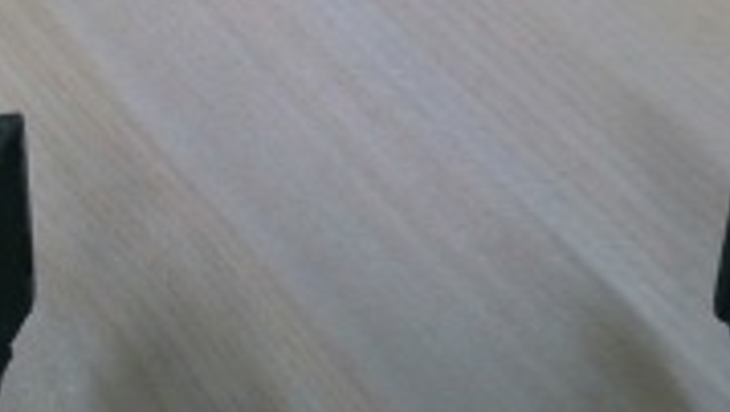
The distance from the camera to the point at <275, 206> is 13 cm.
The distance of the point at <320, 34> from the point at <275, 206> is about 3 cm.
In the real scene, the point at <189, 181> and the point at <385, 91> are separated by 3 cm, point to point.
As the crow flies, the point at <650, 140> to the point at <50, 63> is 9 cm.
The point at <385, 91> sits 13 cm from the camera.
The point at <320, 34> sits 14 cm from the camera.
